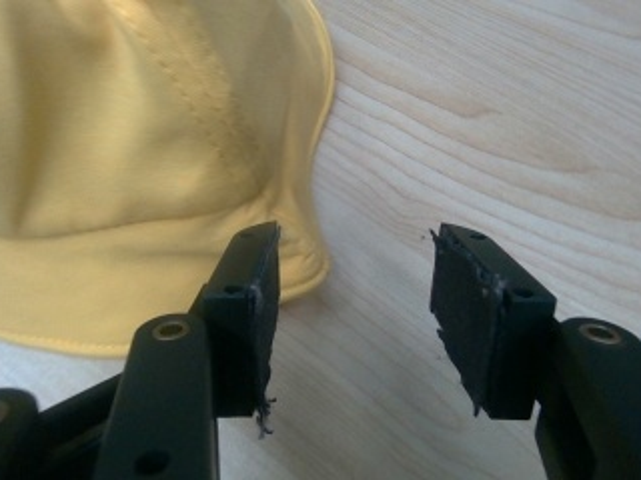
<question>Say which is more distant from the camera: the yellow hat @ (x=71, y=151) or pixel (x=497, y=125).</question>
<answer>Pixel (x=497, y=125)</answer>
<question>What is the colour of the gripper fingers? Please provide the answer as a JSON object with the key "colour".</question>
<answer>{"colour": "black"}</answer>
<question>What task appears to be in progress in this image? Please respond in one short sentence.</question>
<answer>The gripper appears to be positioned to grasp the edge of a fabric item lying on a table.</answer>
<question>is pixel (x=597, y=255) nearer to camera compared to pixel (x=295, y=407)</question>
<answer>Nope</answer>
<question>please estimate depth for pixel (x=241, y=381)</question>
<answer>Approximately 76 mm</answer>
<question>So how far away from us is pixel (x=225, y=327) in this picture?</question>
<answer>Approximately 73 mm</answer>
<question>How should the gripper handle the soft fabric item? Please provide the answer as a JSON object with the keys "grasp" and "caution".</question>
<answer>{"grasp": "Pinch the edge or a fold of the fabric between the two fingers.", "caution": "Lift slowly and avoid snagging the material on the rough finger pads."}</answer>
